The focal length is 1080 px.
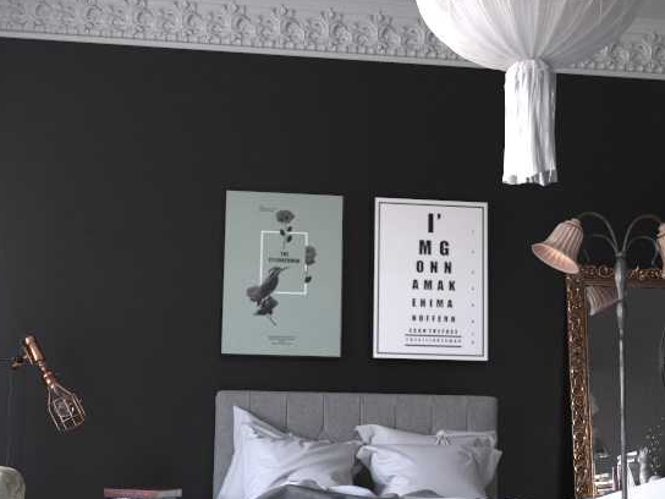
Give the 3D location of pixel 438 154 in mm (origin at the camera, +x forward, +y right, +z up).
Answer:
(7274, 708, 632)

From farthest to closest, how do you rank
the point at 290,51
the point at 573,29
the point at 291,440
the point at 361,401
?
1. the point at 290,51
2. the point at 361,401
3. the point at 291,440
4. the point at 573,29

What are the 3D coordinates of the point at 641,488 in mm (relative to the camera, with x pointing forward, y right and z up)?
(6931, 1993, -1543)

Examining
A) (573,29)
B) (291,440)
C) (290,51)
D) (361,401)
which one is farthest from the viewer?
(290,51)

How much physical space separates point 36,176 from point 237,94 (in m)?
1.40

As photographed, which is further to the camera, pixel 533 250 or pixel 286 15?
pixel 286 15

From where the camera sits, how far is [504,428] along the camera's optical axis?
7.03 metres

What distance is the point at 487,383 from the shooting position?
7.06 m

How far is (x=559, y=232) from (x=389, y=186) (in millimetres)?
1233

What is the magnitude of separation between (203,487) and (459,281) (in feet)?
6.90

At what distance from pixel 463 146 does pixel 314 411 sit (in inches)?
81.0

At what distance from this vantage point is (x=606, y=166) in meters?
7.42

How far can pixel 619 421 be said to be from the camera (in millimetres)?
7021

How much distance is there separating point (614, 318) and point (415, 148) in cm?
174

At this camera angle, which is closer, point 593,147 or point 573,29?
point 573,29

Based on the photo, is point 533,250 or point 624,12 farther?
point 533,250

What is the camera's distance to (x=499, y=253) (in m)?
7.22

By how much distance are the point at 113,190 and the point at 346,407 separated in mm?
2029

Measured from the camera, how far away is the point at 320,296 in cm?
696

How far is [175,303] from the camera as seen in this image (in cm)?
688

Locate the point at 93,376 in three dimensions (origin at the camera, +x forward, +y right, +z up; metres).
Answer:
(6.73, -1.49, -0.79)

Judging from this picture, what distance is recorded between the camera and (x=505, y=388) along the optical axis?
7075mm

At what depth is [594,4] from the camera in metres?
3.30
